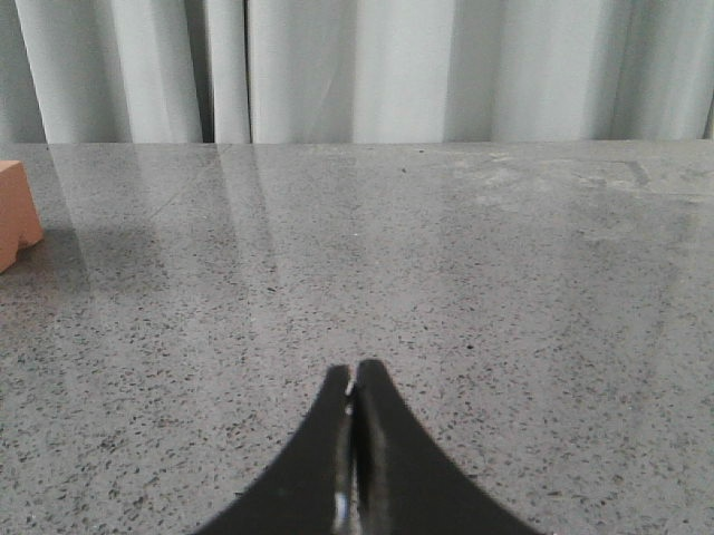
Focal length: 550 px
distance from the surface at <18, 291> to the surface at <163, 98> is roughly 36.6 cm
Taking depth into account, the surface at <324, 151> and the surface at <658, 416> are 46.8 cm apart.
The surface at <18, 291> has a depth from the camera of 34.0 cm.
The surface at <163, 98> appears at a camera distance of 64.3 cm.
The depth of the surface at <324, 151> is 62.8 cm.
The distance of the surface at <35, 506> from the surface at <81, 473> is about 1.8 cm.
